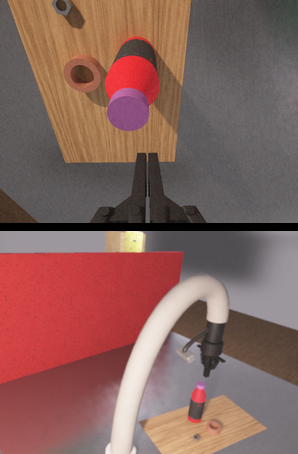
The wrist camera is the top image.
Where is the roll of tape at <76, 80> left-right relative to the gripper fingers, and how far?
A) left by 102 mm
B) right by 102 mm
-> A
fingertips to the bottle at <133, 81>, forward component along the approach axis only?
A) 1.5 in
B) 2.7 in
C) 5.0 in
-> A
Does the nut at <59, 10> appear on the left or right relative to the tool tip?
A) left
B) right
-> A
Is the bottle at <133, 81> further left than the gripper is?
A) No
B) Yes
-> B
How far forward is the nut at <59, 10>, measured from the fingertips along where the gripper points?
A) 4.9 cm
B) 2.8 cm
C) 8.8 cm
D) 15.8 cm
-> D
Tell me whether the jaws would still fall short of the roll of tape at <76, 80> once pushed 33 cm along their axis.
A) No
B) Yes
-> A
